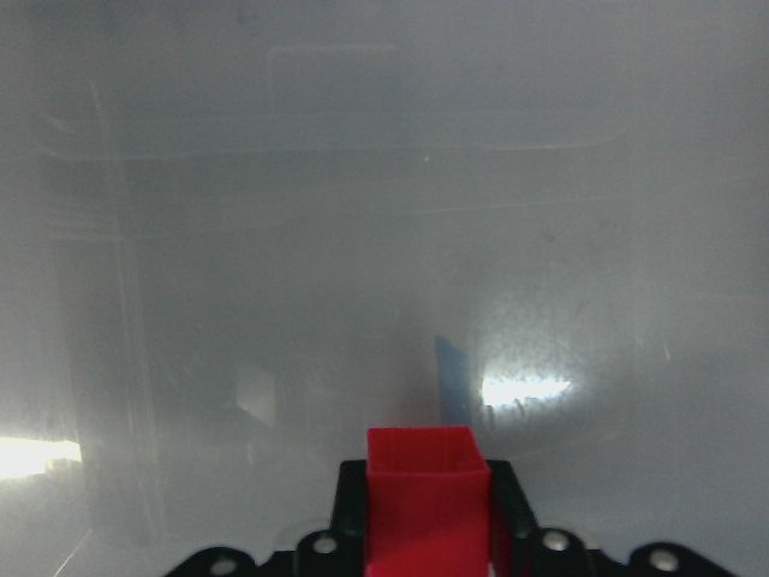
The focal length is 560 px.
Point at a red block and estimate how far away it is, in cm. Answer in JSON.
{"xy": [428, 475], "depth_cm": 14.0}
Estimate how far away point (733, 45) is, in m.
0.173
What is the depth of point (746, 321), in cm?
18.6
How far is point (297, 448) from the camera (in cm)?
17.8
